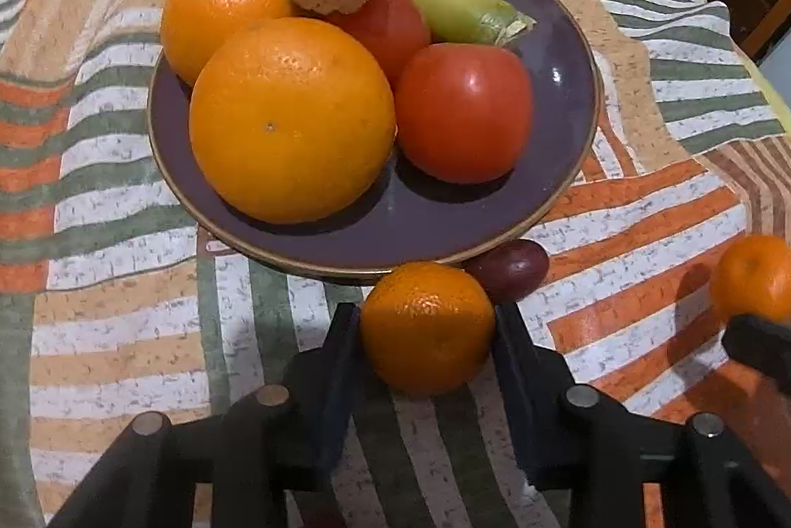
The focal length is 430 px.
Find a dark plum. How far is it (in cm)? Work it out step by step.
Pixel: (509, 258)
Edges: (498, 246), (523, 298)
Size in the image = sqrt((523 - 498)^2 + (298 - 246)^2) = 58 px
Actual size: about 1.8 cm
Distance = focal length * actual size / size in the image = 430 * 1.8 / 58 = 13.3 cm
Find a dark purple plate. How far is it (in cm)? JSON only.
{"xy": [558, 69], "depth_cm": 17.9}
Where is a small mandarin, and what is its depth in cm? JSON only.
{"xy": [426, 328], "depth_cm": 10.2}
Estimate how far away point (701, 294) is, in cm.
14.4
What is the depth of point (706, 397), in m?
0.13
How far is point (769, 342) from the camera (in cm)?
9.1
